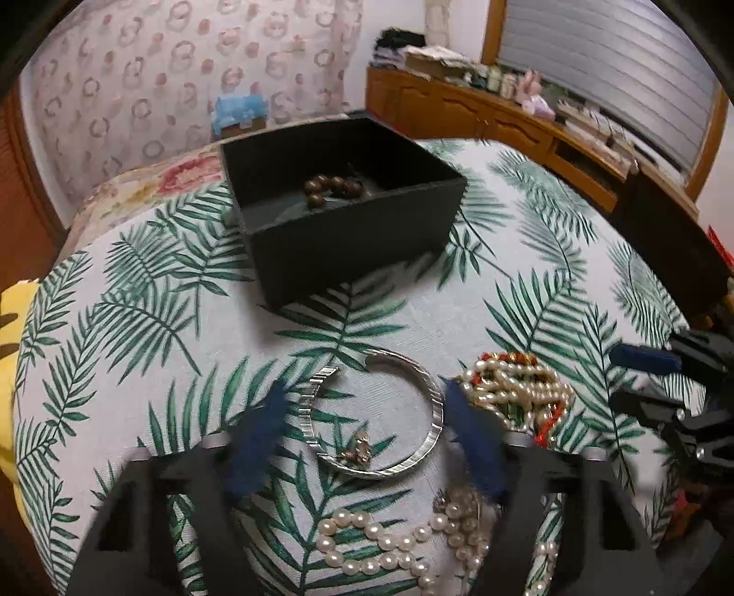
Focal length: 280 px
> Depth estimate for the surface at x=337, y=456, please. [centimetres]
11.1 cm
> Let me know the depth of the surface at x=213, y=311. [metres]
0.148 m
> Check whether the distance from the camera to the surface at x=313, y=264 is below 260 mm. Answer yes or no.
yes
